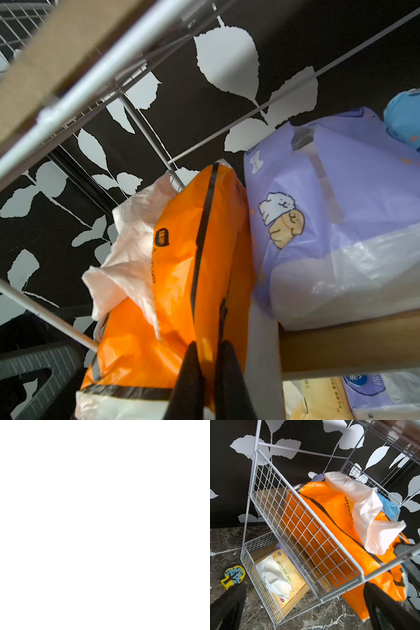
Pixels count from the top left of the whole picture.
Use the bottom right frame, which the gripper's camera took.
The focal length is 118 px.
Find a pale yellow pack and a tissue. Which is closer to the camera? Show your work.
Pale yellow pack: at (292, 571), depth ~ 33.8 cm
Tissue: at (365, 515), depth ~ 12.2 cm
Depths: 12.2 < 33.8
Closer to the camera: tissue
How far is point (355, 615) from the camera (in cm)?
41.2
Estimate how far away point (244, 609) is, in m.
0.295
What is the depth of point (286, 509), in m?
0.170
